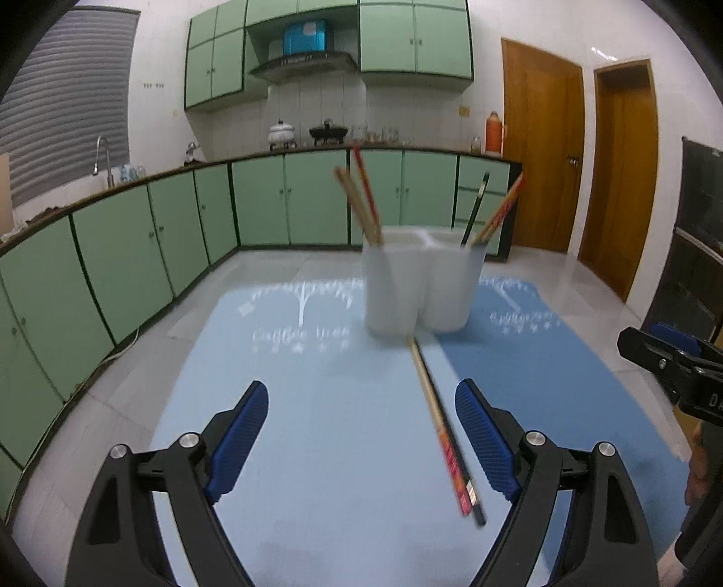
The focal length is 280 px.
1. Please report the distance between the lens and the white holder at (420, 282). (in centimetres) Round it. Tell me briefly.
The distance from the camera to the white holder at (420, 282) is 32 centimetres.
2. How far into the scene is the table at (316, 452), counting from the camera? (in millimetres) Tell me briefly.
Seen from the camera, the table at (316, 452) lies at a depth of 214 millimetres.
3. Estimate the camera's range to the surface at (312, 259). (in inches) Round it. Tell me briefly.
The distance from the camera to the surface at (312, 259) is 76 inches.
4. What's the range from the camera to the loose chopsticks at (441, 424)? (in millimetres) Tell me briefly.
From the lens, the loose chopsticks at (441, 424) is about 234 millimetres away.
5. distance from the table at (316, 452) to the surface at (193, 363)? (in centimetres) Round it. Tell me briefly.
From the table at (316, 452) to the surface at (193, 363) it is 20 centimetres.
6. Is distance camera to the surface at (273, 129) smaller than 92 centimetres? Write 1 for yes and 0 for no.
0
